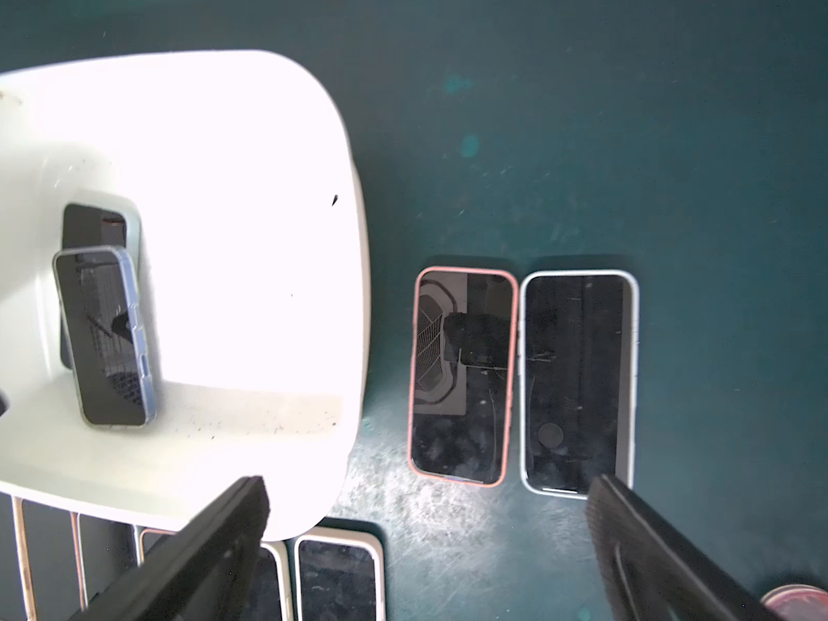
Input: If you want to line up with the phone at (467, 300), is it a left or a right move? Answer in JSON.
Output: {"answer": "right"}
Input: After going 0.1 m forward, am I still short of the phone at (467, 300)? Answer in JSON.
Output: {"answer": true}
